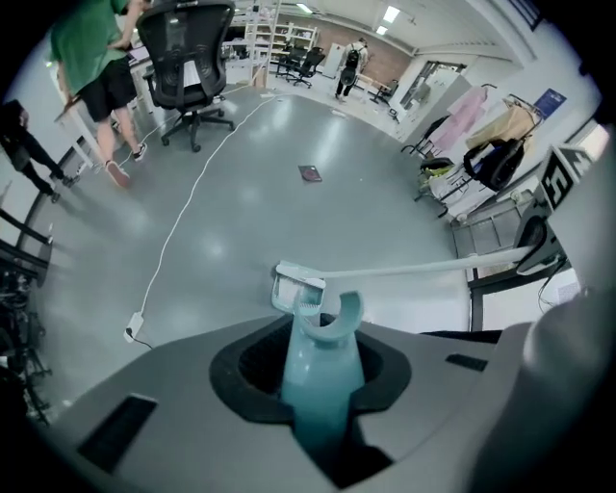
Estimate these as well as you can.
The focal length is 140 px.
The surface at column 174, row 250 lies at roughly 64.1 cm from the camera.
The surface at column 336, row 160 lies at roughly 121.4 cm from the camera.
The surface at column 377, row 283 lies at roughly 88.2 cm from the camera.
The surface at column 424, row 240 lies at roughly 117.7 cm from the camera.
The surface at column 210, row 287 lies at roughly 63.8 cm from the camera.
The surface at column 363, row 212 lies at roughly 106.2 cm from the camera.
